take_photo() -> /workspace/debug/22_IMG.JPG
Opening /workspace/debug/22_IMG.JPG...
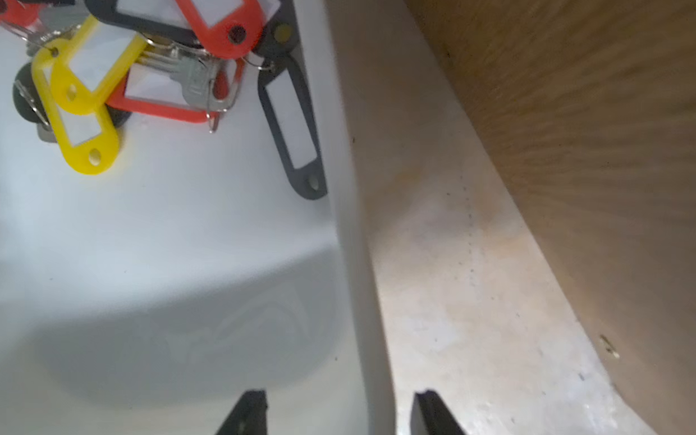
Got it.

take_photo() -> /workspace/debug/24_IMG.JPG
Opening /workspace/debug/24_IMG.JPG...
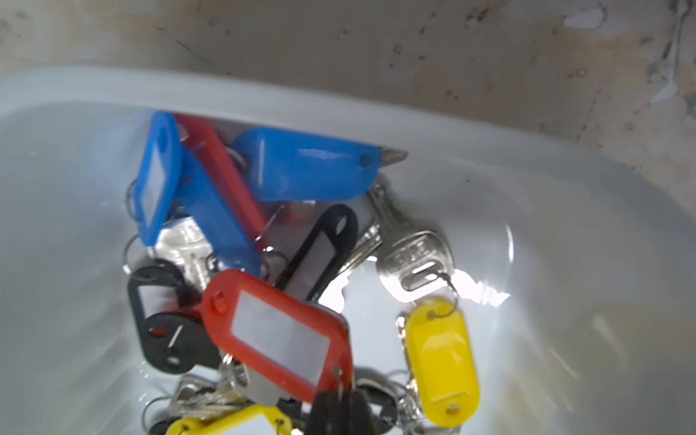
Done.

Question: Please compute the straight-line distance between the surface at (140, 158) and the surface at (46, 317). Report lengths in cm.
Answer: About 5.1 cm, straight-line.

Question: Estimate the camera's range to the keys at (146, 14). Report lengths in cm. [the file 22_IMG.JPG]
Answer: Around 11.6 cm.

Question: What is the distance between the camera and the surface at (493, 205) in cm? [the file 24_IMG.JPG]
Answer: It's about 12.7 cm away.

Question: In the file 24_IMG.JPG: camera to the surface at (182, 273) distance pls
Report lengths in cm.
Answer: Estimated at 13.3 cm.

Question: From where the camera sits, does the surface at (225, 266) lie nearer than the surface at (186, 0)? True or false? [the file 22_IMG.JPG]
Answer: False.

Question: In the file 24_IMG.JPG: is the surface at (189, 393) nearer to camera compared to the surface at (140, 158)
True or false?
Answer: False.

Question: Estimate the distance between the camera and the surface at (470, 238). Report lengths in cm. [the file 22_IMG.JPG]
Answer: It's roughly 13.8 cm from the lens.

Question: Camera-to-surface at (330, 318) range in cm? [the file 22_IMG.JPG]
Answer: Estimated at 14.4 cm.

